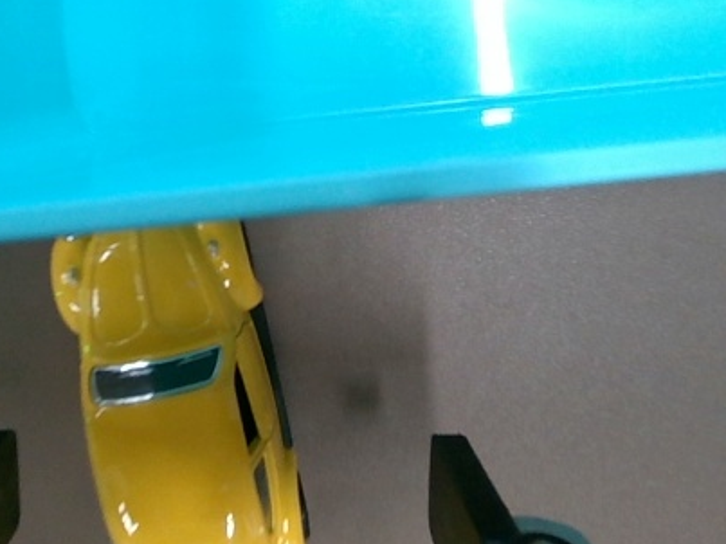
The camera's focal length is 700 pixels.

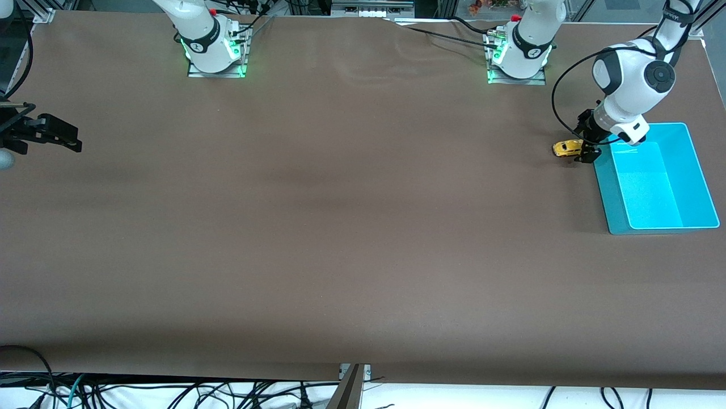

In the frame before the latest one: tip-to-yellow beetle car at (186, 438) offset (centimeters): left by 1, up by 1, back by 2
